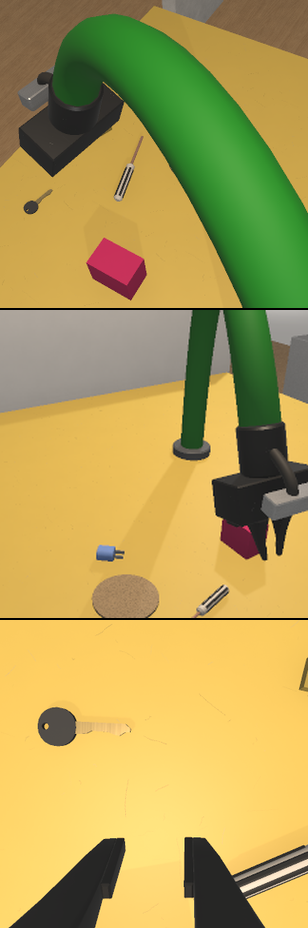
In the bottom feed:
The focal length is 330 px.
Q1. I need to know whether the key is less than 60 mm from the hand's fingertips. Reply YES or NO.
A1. NO

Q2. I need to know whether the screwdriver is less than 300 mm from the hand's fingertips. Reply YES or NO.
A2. YES

